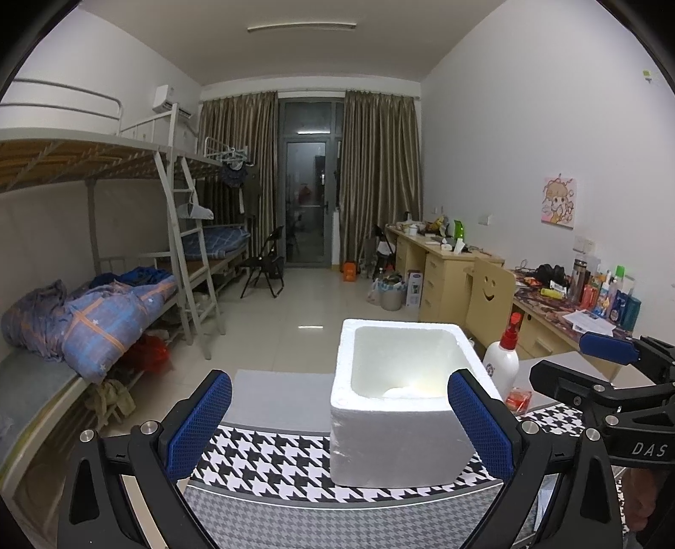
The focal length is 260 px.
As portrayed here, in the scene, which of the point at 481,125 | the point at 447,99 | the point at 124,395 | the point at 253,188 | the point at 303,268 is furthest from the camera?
the point at 303,268

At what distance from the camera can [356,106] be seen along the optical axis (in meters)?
3.239

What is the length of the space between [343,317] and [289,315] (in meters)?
0.514

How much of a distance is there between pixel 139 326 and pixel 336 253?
3152mm

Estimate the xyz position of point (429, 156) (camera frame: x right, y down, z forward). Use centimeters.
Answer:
(125.9, -164.6, 320.4)

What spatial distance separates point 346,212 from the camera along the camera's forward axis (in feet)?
11.983

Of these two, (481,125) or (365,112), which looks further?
(365,112)

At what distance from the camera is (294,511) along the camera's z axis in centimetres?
21.4

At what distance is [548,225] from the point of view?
126.3cm

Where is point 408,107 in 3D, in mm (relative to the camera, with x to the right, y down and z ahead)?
(1050, -2539, 3262)

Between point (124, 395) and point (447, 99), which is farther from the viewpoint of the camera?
point (447, 99)

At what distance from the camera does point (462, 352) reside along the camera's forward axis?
11.69 inches

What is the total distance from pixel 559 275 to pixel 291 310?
89.99 inches

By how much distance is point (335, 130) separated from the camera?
3.497 m

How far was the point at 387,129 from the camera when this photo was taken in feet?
10.975

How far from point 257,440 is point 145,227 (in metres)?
2.963

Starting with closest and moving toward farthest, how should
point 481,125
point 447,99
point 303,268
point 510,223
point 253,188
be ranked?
point 510,223 < point 481,125 < point 447,99 < point 253,188 < point 303,268

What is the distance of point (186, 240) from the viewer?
2839 mm

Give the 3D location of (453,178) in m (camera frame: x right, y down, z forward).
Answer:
(1.296, -1.103, 2.609)

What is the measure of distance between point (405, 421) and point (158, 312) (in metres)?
1.613

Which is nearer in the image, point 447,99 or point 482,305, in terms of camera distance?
point 482,305

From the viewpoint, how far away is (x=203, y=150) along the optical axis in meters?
3.269

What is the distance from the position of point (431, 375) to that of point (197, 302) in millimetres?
2134
